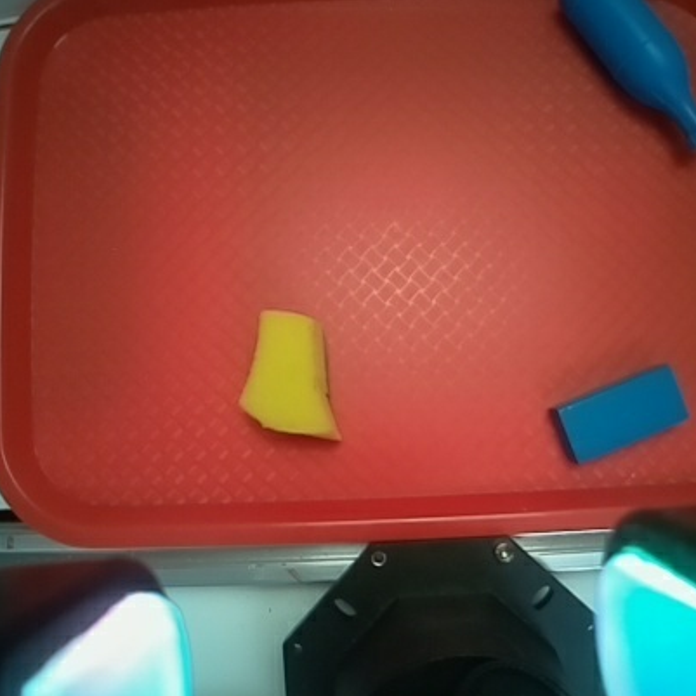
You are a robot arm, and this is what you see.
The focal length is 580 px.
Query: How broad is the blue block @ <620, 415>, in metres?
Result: ~0.033 m
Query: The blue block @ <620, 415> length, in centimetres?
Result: ~6.9 cm
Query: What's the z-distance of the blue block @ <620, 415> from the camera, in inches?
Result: ~11.7 in
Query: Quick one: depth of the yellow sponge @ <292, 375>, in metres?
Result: ~0.296 m
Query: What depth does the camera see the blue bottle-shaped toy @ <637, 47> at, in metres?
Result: ~0.292 m
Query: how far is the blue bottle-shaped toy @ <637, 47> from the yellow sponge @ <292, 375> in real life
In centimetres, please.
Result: ~25.2 cm
